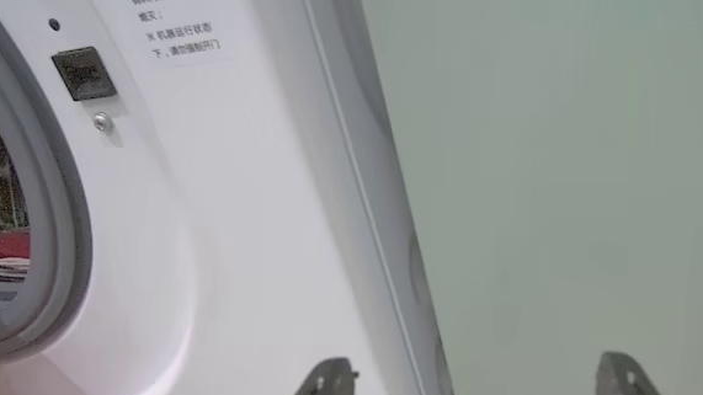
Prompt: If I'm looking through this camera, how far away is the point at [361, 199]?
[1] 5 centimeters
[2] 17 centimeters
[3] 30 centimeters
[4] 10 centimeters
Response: [3] 30 centimeters

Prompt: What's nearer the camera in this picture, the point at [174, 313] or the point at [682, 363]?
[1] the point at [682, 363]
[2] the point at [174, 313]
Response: [1] the point at [682, 363]

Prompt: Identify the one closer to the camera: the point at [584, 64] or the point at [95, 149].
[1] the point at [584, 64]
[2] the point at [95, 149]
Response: [1] the point at [584, 64]

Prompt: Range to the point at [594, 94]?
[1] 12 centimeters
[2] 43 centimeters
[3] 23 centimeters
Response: [3] 23 centimeters

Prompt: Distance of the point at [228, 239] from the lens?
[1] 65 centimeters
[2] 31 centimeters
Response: [2] 31 centimeters

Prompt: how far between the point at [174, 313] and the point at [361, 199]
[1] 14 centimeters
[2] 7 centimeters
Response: [1] 14 centimeters

